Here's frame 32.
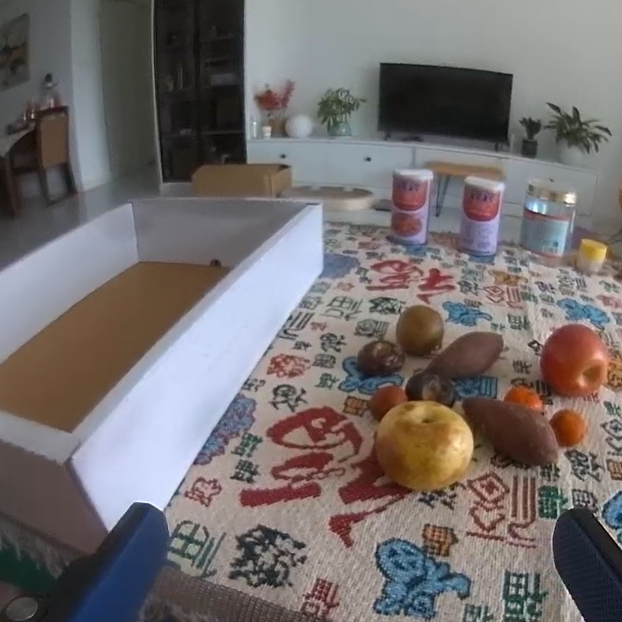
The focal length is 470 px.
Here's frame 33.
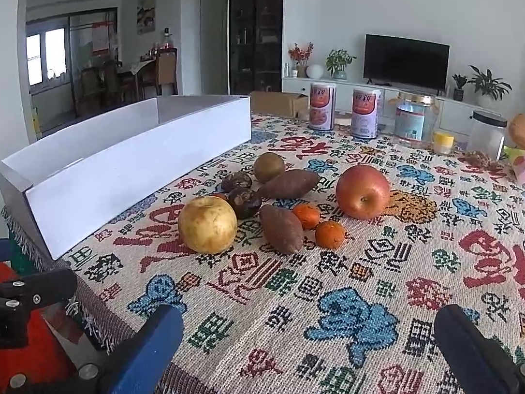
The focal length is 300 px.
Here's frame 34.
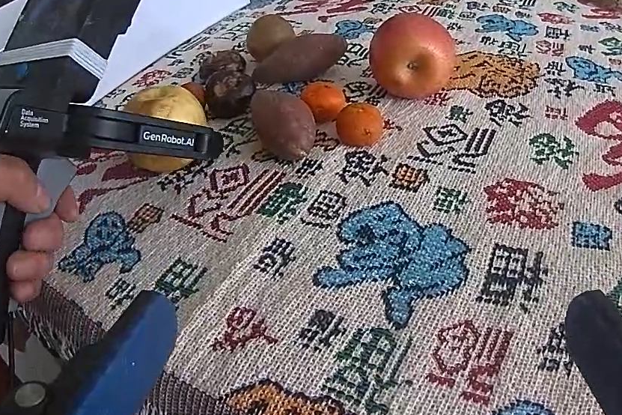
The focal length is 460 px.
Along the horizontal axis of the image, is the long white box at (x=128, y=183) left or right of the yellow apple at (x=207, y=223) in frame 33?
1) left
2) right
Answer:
1) left
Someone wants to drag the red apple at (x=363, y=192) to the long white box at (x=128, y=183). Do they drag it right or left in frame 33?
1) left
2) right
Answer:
1) left
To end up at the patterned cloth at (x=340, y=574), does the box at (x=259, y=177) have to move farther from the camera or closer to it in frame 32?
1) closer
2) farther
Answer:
1) closer
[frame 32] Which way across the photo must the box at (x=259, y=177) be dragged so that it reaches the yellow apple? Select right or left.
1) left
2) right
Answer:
2) right
